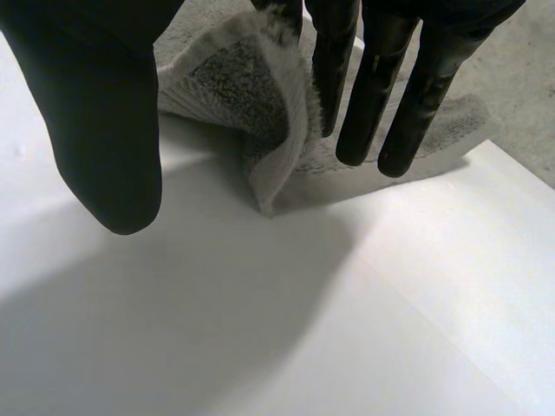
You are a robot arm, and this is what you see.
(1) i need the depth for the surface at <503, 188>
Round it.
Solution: about 47cm
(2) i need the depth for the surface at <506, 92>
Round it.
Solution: about 55cm
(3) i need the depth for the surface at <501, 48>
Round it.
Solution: about 54cm
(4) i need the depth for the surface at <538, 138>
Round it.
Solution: about 55cm
